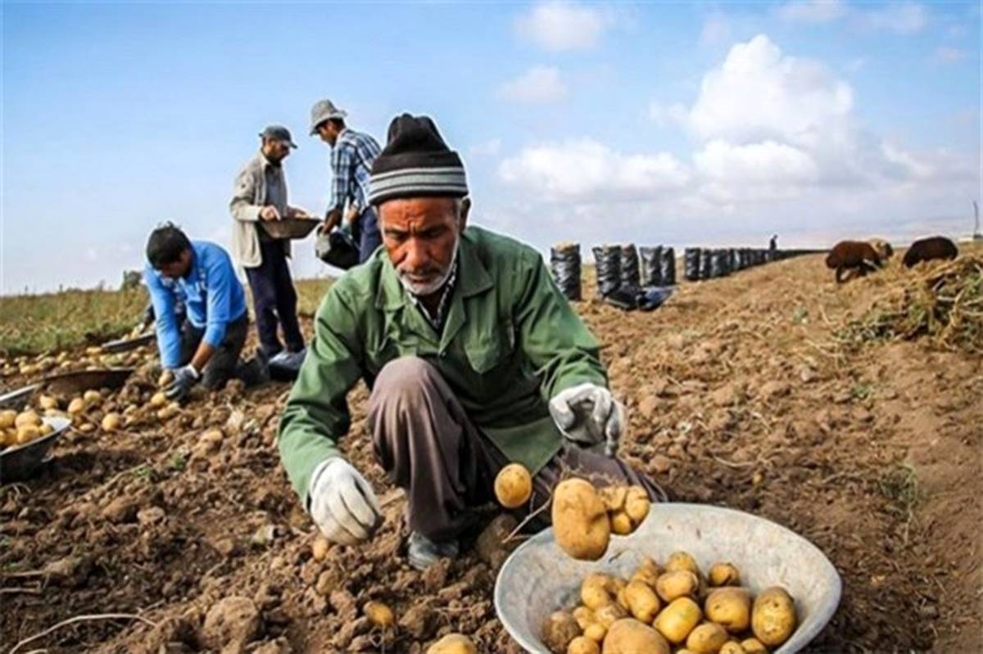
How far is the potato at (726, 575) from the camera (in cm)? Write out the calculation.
Opposite edges: (707, 575), (740, 575)
True size ≈ 7.2 cm
Size in the image = 740 - 707 = 33 px
Focal length ≈ 880 px
Depth = focal length * true size / size in the image = 880 * 7.2 / 33 = 192.0 cm
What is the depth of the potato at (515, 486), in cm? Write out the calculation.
Opposite edges: (512, 463), (512, 509)
True size ≈ 10.8 cm
Size in the image = 509 - 463 = 46 px
Depth = focal length * true size / size in the image = 880 * 10.8 / 46 = 206.6 cm
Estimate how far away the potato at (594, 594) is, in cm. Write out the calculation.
Opposite edges: (596, 572), (596, 610)
True size ≈ 8.1 cm
Size in the image = 610 - 572 = 38 px
Depth = focal length * true size / size in the image = 880 * 8.1 / 38 = 187.6 cm
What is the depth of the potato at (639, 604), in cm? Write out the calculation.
Opposite edges: (641, 581), (641, 621)
True size ≈ 8.2 cm
Size in the image = 621 - 581 = 40 px
Depth = focal length * true size / size in the image = 880 * 8.2 / 40 = 180.4 cm
